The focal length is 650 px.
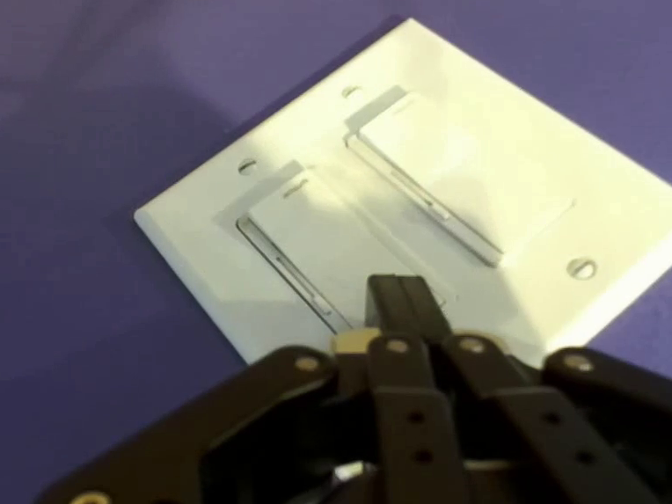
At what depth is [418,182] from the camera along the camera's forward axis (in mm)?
210

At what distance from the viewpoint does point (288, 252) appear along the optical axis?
0.665 ft

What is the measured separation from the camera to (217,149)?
8.63 inches

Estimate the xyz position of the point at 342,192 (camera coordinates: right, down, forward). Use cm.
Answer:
(0.2, -1.9, 21.0)

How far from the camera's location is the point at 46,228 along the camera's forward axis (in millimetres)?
206

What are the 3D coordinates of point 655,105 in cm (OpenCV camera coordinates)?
(10.9, -5.0, 23.1)

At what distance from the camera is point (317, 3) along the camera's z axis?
9.63 inches

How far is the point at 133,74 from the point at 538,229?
150mm

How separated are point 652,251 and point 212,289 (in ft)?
0.434

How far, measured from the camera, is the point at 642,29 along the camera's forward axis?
243 mm

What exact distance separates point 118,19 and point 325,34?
7.9cm

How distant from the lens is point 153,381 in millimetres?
189

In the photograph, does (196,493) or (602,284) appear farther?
(602,284)

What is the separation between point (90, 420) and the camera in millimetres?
184

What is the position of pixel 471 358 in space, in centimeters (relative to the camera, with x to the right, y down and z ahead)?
(2.5, 2.0, 12.5)

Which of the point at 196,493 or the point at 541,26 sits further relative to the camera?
the point at 541,26

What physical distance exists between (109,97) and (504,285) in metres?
0.150

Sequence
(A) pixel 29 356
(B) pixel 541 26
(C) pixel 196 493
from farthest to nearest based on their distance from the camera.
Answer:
(B) pixel 541 26, (A) pixel 29 356, (C) pixel 196 493

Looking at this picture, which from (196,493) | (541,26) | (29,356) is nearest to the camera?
(196,493)

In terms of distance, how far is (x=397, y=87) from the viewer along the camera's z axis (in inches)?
8.96

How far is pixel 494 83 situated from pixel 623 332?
0.092 meters

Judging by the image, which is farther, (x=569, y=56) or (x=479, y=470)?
(x=569, y=56)

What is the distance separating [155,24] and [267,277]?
0.113 meters
